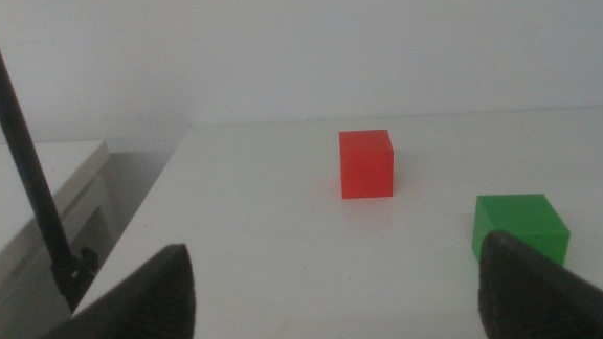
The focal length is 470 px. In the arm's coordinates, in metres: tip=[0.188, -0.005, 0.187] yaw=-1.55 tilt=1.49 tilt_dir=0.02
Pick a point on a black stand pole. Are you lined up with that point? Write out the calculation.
Black stand pole: at (32, 187)
Going straight down, the gripper lands: below the image
Gap right in the image ≈ -0.259 m
Gap up in the image ≈ 0.264 m
Image right, in the arm's axes = (cos(yaw), sin(yaw)) = (cos(-1.55), sin(-1.55)) = (0.021, -1.000)
Image up, in the arm's axes = (-sin(yaw), cos(yaw)) = (1.000, 0.021)
Move = gap right × image right + gap up × image up = -0.259 × (0.021, -1.000) + 0.264 × (1.000, 0.021) = (0.259, 0.265) m
Goal = tip + move = (0.188, -0.005) + (0.259, 0.265) = (0.447, 0.260) m
Length of the move = √(0.259² + 0.265²) = 0.371 m
Lined up (within 0.02 m)? 0.371 ≥ 0.02, so no
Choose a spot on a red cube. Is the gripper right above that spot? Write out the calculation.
Red cube: at (366, 163)
Going straight down, the gripper lands: below the image
Gap right in the image ≈ 0.034 m
Gap up in the image ≈ 0.317 m
Image right, in the arm's axes = (cos(yaw), sin(yaw)) = (cos(-1.55), sin(-1.55)) = (0.021, -1.000)
Image up, in the arm's axes = (-sin(yaw), cos(yaw)) = (1.000, 0.021)
Move = gap right × image right + gap up × image up = 0.034 × (0.021, -1.000) + 0.317 × (1.000, 0.021) = (0.318, -0.027) m
Goal = tip + move = (0.188, -0.005) + (0.318, -0.027) = (0.506, -0.032) m
Length of the move = √(0.318² + (-0.027)²) = 0.319 m
Lined up (within 0.02 m)? 0.319 ≥ 0.02, so no
